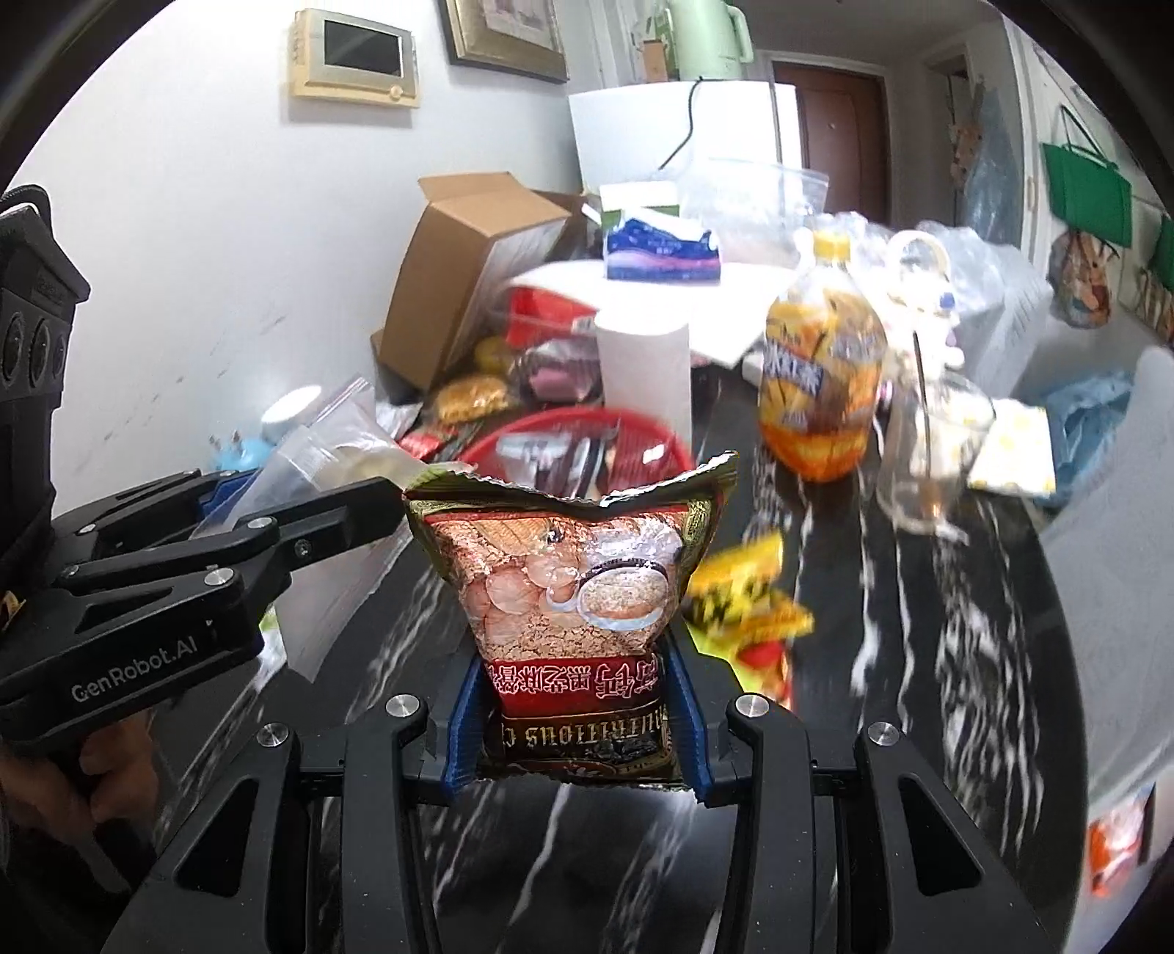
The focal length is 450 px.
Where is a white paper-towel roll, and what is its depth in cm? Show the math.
Pixel: (646, 375)
Edges: (602, 381), (690, 380)
Span in the image = sqrt((690 - 602)^2 + (381 - 380)^2) = 88 px
Real span ≈ 7.0 cm
Depth = focal length * real span / span in the image = 450 * 7.0 / 88 = 35.8 cm
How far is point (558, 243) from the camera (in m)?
0.60
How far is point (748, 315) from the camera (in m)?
0.43
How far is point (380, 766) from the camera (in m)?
0.06
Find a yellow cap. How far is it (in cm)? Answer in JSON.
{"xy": [832, 249], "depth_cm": 24.7}
